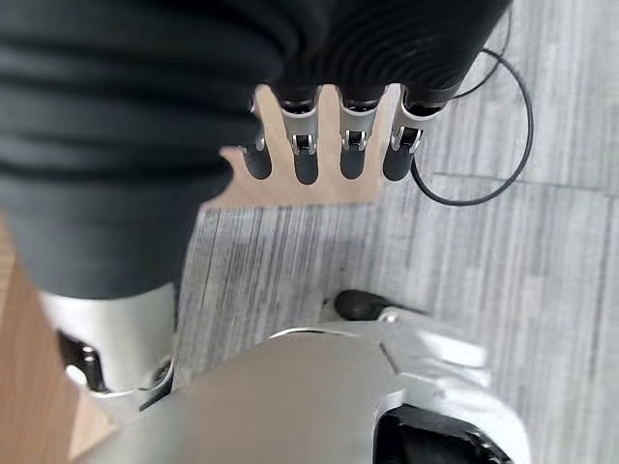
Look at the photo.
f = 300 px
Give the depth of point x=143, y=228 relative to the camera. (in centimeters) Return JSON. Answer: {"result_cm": 6.4}
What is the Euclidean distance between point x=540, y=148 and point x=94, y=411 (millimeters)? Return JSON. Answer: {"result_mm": 1007}
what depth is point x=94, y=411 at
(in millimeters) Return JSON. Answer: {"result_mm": 608}
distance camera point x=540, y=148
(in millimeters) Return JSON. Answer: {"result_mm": 576}
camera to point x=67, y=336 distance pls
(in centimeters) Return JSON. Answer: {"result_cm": 7.3}
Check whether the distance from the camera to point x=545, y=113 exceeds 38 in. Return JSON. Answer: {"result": false}
